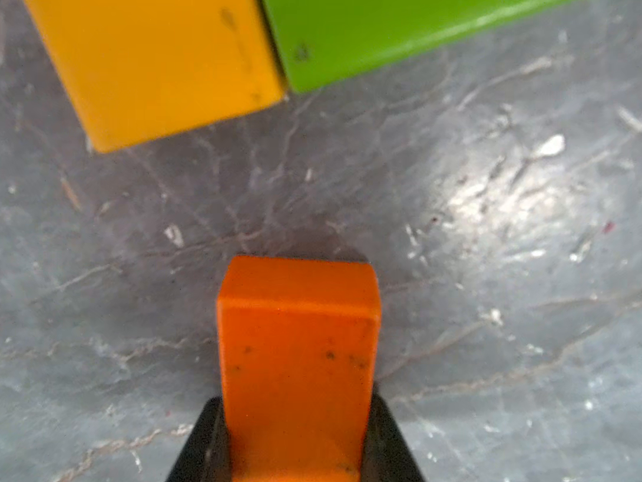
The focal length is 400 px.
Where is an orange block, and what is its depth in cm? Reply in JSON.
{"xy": [297, 310], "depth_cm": 7.0}
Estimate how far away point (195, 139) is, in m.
0.071
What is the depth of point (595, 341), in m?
0.083
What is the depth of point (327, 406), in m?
0.078
